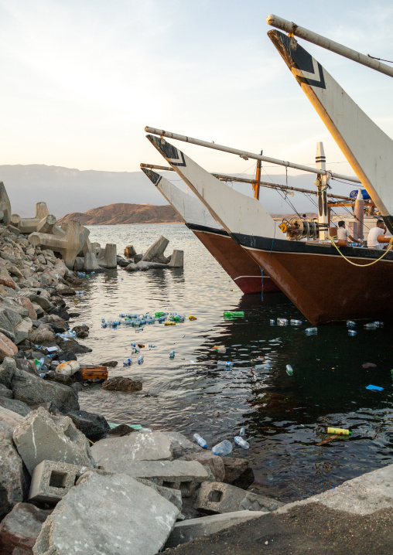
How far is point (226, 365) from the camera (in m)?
8.438
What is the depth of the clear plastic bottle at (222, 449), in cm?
507.8
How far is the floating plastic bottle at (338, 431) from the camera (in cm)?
558.6
